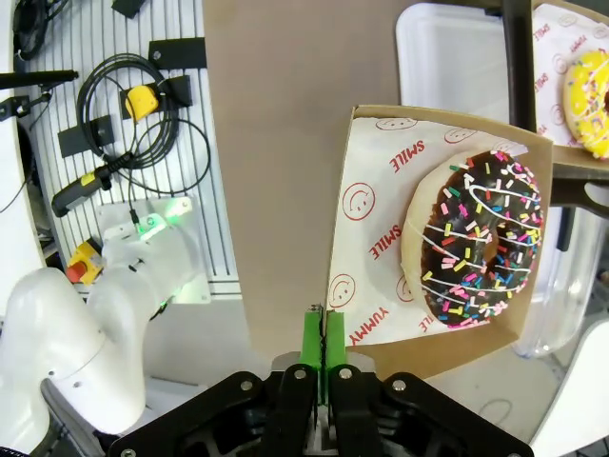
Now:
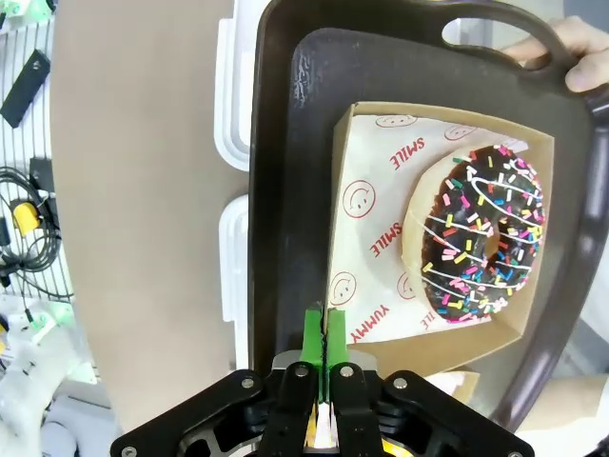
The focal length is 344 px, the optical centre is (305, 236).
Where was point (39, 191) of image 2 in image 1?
[160, 71]
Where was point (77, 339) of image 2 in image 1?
[191, 244]
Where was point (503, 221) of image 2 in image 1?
moved
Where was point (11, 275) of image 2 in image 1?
[113, 176]
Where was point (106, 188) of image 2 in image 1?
[268, 15]
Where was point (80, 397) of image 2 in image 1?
[162, 376]
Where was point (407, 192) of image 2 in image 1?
moved
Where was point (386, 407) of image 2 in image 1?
on the gripper
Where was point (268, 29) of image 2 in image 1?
out of view
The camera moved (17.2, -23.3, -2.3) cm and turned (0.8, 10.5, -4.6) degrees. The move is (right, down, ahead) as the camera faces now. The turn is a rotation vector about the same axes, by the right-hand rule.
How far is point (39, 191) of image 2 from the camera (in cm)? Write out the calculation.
Match in image 1: (160, 71)
Lens distortion: too large to triangulate
Depth ≈ 51.7 cm
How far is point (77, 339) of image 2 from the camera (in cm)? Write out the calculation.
Match in image 1: (191, 244)
Lens distortion: too large to triangulate
Depth ≈ 64.3 cm
